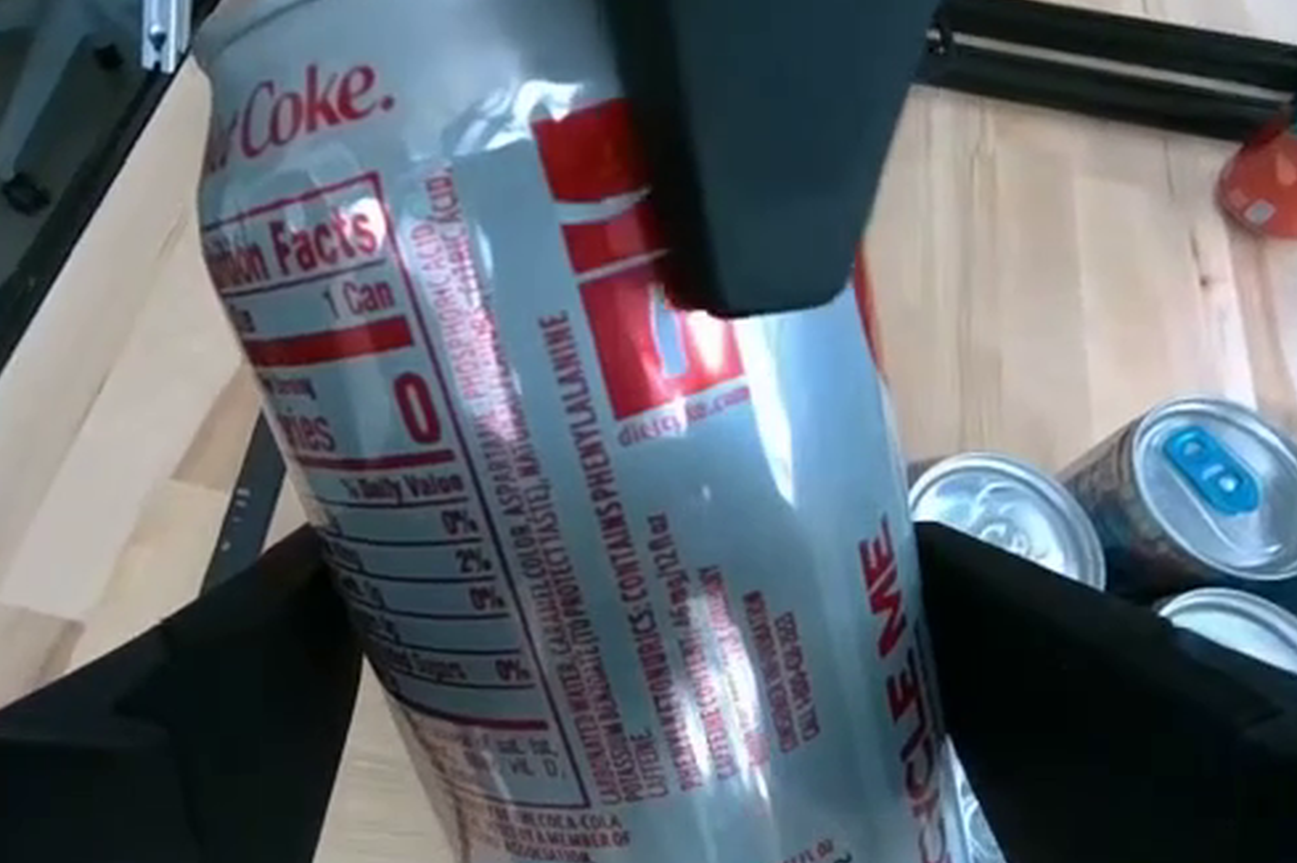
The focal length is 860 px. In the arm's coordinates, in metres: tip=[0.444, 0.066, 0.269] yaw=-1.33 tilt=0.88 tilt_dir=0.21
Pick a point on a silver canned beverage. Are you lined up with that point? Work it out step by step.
Silver canned beverage: at (1203, 493)
Where the gripper would land, going straight down: (656, 552)
Error right in the image ≈ 0.158 m
Error up in the image ≈ 0.053 m
Image right, in the arm's axes = (cos(yaw), sin(yaw)) = (cos(-1.33), sin(-1.33)) = (0.238, -0.971)
Image up, in the arm's axes = (-sin(yaw), cos(yaw)) = (0.971, 0.238)
Move = error right * image right + error up * image up = 0.158 * (0.238, -0.971) + 0.053 * (0.971, 0.238) = (0.089, -0.141) m
Target = tip + move = (0.444, 0.066) + (0.089, -0.141) = (0.533, -0.075) m
Length of the move = sqrt(0.089^2 + (-0.141)^2) = 0.167 m
Lined up (within 0.02 m)? 0.167 >= 0.02, so no
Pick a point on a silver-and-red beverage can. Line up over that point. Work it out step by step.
Silver-and-red beverage can: at (596, 461)
Where the gripper would land, going straight down: (656, 552)
Error right in the image ≈ -0.011 m
Error up in the image ≈ -0.010 m (measured in the arm's xy plane; from this camera angle, the point appears above the landing spot)
Image right, in the arm's axes = (cos(yaw), sin(yaw)) = (cos(-1.33), sin(-1.33)) = (0.238, -0.971)
Image up, in the arm's axes = (-sin(yaw), cos(yaw)) = (0.971, 0.238)
Move = error right * image right + error up * image up = -0.011 * (0.238, -0.971) + (-0.010) * (0.971, 0.238) = (-0.012, 0.008) m
Target = tip + move = (0.444, 0.066) + (-0.012, 0.008) = (0.432, 0.074) m
Length of the move = sqrt((-0.012)^2 + 0.008^2) = 0.014 m
Lined up before moving (within 0.02 m)? 0.014 < 0.02, so yes
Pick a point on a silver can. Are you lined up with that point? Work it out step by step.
Silver can: at (1001, 501)
Where the gripper would land, going straight down: (656, 552)
Error right in the image ≈ 0.109 m
Error up in the image ≈ 0.055 m
Image right, in the arm's axes = (cos(yaw), sin(yaw)) = (cos(-1.33), sin(-1.33)) = (0.238, -0.971)
Image up, in the arm's axes = (-sin(yaw), cos(yaw)) = (0.971, 0.238)
Move = error right * image right + error up * image up = 0.109 * (0.238, -0.971) + 0.055 * (0.971, 0.238) = (0.079, -0.093) m
Target = tip + move = (0.444, 0.066) + (0.079, -0.093) = (0.523, -0.027) m
Length of the move = sqrt(0.079^2 + (-0.093)^2) = 0.122 m
Lined up (within 0.02 m)? 0.122 >= 0.02, so no
